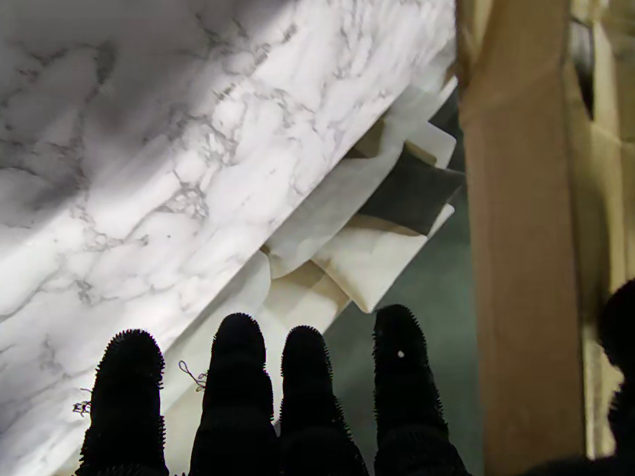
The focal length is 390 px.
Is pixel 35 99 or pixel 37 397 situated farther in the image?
pixel 37 397

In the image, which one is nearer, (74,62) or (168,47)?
(74,62)

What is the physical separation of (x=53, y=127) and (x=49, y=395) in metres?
0.21

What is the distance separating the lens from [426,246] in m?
0.78

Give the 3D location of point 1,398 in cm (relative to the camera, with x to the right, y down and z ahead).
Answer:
(-17.5, 8.9, 21.5)

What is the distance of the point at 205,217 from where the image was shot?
0.29 metres

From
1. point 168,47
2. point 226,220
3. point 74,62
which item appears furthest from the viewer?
point 226,220

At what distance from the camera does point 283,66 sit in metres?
0.24

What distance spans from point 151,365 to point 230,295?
59.4 centimetres

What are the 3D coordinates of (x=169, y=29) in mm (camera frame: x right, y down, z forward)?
(-57, -81, 151)

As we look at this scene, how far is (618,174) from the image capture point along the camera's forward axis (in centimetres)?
12.1

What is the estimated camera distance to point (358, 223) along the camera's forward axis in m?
0.78

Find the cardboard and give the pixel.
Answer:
(527,258)

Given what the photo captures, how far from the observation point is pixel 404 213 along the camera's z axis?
809 mm

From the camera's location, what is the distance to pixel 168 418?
61.1cm

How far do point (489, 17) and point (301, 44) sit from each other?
13.4cm

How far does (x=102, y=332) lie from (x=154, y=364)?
0.672 ft

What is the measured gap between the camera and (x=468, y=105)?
0.15 metres
